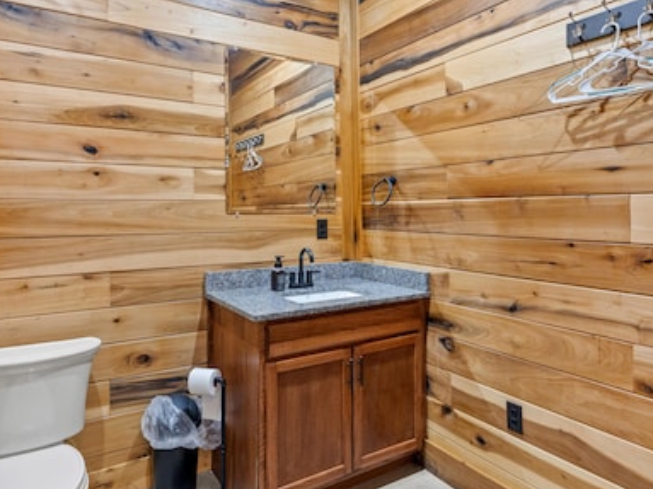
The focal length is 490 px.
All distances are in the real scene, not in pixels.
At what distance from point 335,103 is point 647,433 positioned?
2.08m

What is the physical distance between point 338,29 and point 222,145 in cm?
102

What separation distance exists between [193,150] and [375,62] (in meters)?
1.13

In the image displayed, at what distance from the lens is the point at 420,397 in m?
2.44

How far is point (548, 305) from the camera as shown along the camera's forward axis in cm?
187

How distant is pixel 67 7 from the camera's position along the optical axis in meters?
2.04

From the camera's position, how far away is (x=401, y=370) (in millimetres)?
2346

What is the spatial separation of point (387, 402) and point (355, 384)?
0.24 m

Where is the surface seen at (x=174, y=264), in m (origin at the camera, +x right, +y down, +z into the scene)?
(-0.72, 0.09, 2.34)

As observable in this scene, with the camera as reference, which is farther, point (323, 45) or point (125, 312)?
point (323, 45)

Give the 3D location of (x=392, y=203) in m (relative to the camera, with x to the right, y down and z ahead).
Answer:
(0.36, -0.23, 2.61)

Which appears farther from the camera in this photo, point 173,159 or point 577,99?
point 173,159

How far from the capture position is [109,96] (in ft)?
7.03

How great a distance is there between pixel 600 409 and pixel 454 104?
1.35m

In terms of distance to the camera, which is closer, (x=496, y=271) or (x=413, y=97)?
(x=496, y=271)

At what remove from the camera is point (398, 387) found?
2.34m

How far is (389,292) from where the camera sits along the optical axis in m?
2.40

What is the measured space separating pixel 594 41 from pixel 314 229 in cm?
159

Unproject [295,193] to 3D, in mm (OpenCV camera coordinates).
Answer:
(-169, -287, 2671)

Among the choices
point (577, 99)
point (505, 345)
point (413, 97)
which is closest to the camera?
point (577, 99)

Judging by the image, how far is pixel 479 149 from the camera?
2.09m

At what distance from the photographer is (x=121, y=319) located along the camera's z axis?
7.33ft

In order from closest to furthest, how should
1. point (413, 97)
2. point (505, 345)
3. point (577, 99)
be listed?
1. point (577, 99)
2. point (505, 345)
3. point (413, 97)
